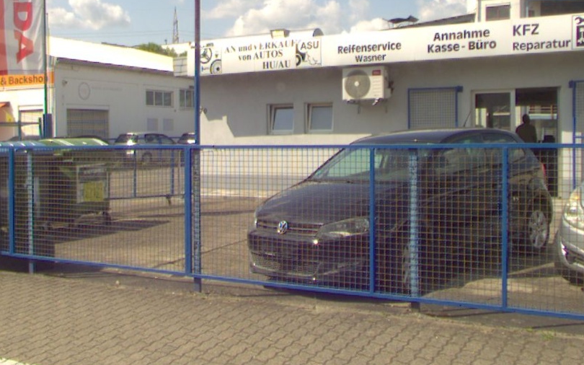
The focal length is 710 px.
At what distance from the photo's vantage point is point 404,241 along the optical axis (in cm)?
642

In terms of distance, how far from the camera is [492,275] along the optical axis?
7.18 metres

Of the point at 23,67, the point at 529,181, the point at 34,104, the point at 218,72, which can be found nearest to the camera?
the point at 529,181

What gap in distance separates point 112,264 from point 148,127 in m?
27.5

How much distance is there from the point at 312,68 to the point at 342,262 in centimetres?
945

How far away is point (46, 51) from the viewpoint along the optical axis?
497 inches

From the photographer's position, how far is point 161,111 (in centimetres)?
3585

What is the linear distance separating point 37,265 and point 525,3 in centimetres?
7479

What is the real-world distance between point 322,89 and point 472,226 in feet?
35.9

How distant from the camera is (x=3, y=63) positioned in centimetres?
1217

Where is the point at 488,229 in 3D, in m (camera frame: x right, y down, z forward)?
(1.35, 0.31, 5.12)

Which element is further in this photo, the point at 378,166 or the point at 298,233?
the point at 298,233

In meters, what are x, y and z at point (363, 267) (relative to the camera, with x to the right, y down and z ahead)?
(0.57, 0.66, 5.91)

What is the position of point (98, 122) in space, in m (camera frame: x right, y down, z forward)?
(-8.88, -2.66, 31.66)

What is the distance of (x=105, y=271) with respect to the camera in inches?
301

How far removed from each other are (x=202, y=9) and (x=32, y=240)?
2.98m

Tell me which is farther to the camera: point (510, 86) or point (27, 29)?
point (510, 86)

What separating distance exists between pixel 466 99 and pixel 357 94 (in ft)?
7.04

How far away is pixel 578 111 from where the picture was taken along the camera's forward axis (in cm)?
1361

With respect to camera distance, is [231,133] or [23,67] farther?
[231,133]

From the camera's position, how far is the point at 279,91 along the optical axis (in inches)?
640

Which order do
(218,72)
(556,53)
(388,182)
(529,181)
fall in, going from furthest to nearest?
(218,72)
(556,53)
(388,182)
(529,181)

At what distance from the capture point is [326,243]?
592cm
